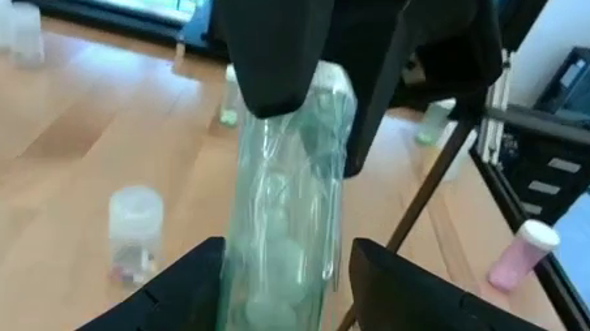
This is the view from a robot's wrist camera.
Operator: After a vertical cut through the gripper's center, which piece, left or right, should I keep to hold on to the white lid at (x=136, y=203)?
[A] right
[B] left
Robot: B
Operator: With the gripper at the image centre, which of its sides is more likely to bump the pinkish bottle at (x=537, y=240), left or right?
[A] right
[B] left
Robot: A
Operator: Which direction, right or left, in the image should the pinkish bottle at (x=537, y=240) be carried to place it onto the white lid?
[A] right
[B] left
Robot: B
